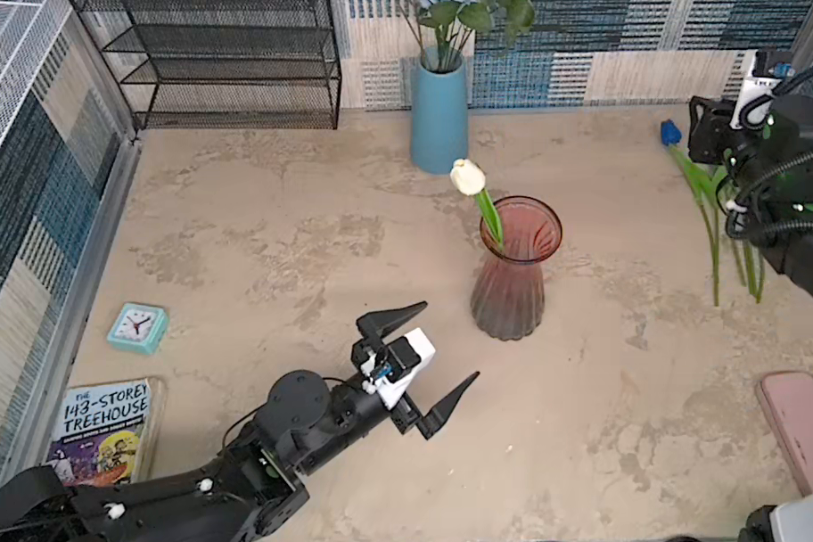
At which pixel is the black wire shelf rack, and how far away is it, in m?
(201, 28), 1.129 m
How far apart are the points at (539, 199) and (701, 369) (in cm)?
34.9
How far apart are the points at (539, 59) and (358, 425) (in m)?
0.75
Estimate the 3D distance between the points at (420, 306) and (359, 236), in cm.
32.3
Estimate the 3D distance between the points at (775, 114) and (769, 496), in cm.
47.9
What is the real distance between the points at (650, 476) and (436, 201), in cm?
50.5
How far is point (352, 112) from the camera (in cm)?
127.7
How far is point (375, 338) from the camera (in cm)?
71.6
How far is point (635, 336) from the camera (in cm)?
96.0
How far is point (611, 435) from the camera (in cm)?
87.0
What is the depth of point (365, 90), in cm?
124.0
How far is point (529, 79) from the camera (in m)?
1.24
